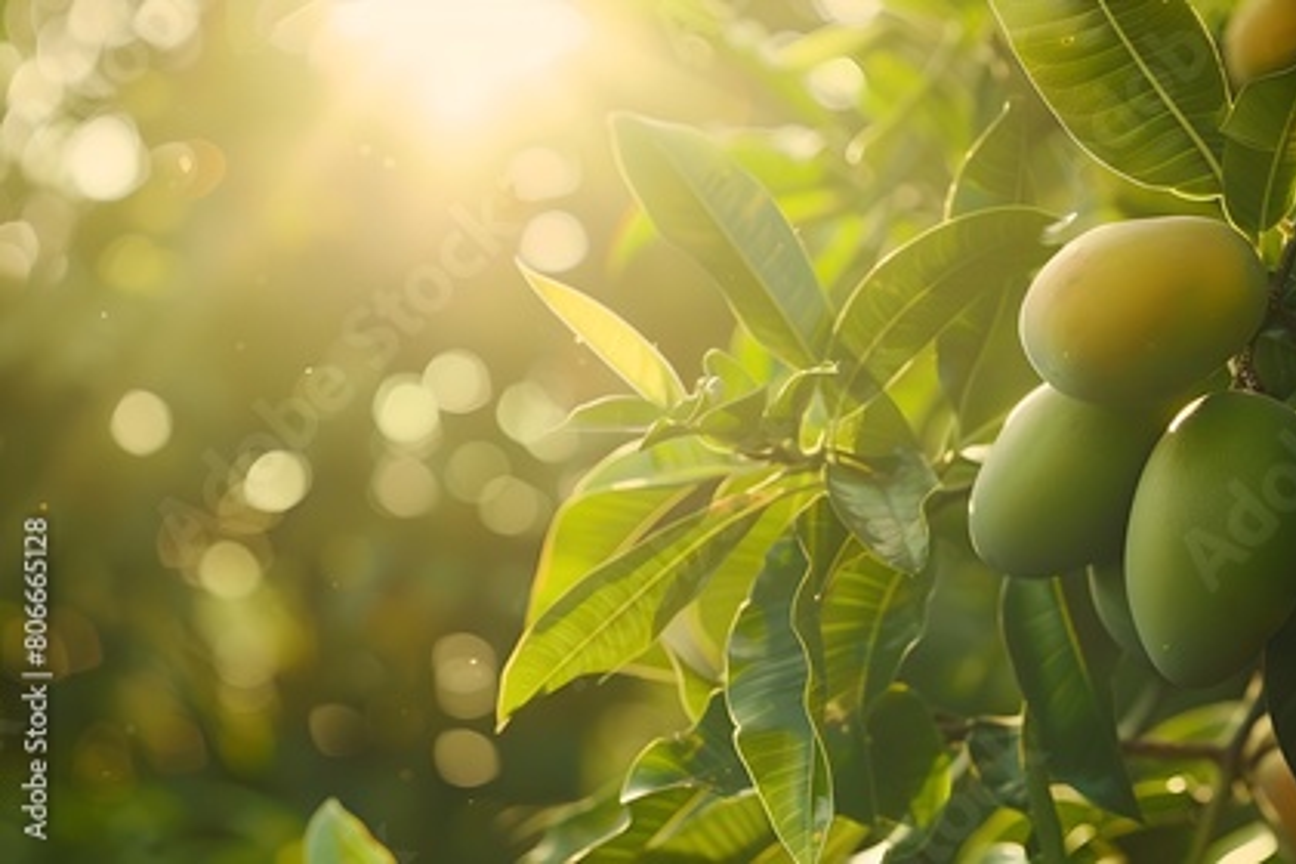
**Question:** Q: distance between the cluster of mangoes at (1155, 452) and the ripe mango at (1223, 535)?
**Answer:** approx. 0.05 m

**Question:** Q: distance between the surface at (1053, 421) and the surface at (1053, 303)?
**Answer:** approx. 0.05 m

**Question:** Q: distance between the surface at (1044, 433) and the surface at (702, 220)?
**Answer:** approx. 0.19 m

**Question:** Checking: how far is the cluster of mangoes from my camera right now?
**Answer:** approx. 1.22 m

